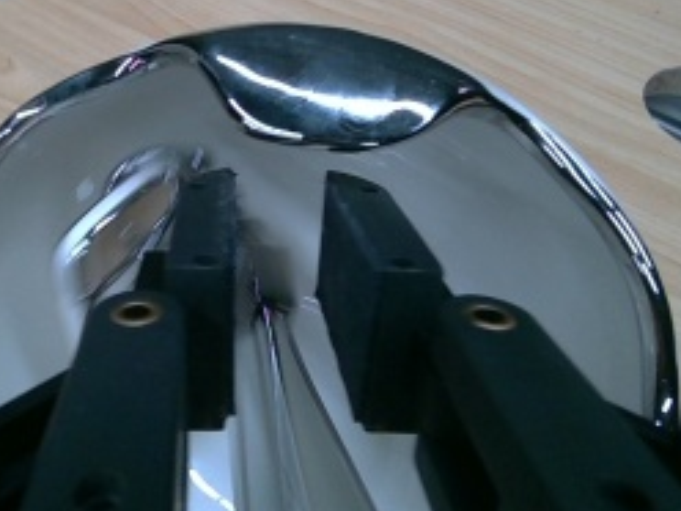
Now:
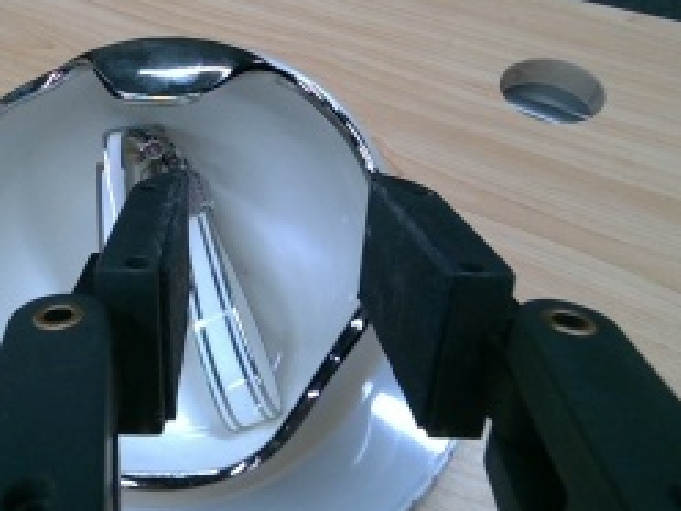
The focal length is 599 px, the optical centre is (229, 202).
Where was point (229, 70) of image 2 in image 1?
[437, 105]
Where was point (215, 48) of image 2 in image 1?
[410, 59]
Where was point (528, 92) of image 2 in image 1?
[663, 104]
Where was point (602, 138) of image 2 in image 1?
out of view
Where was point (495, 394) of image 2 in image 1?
on the gripper
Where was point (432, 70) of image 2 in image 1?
[558, 67]
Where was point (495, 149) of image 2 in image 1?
[640, 183]
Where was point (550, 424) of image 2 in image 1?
on the gripper
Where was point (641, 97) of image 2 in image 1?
out of view
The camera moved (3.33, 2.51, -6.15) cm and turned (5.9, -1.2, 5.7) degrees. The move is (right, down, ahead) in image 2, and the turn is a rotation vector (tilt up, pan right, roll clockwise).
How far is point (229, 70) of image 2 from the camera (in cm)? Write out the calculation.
Same point in image 1: (437, 105)
Lens distortion: small
Without the rotation = (437, 105) rotated by (-5.9, 1.2, -5.7) degrees = (441, 146)
Parallax in x = 441 - 229 = 212 px
Pixels from centre = 441 - 229 = 212 px
Depth = (focal length * move right - pixels from centre * move ahead) / parallax = (599 * 3.33 - 212 * (-6.15)) / 212 = (1994.67 - (-1303.8)) / 212 = 3298.47 / 212 = 15.6 cm
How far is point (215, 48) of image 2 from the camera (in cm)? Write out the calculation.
Same point in image 1: (410, 59)
Lens distortion: small
Without the rotation = (410, 59) rotated by (-5.9, 1.2, -5.7) degrees = (408, 105)
Parallax in x = 408 - 215 = 193 px
Pixels from centre = 408 - 229 = 179 px
Depth = (focal length * move right - pixels from centre * move ahead) / parallax = (599 * 3.33 - 179 * (-6.15)) / 193 = (1994.67 - (-1100.85)) / 193 = 3095.52 / 193 = 16.0 cm
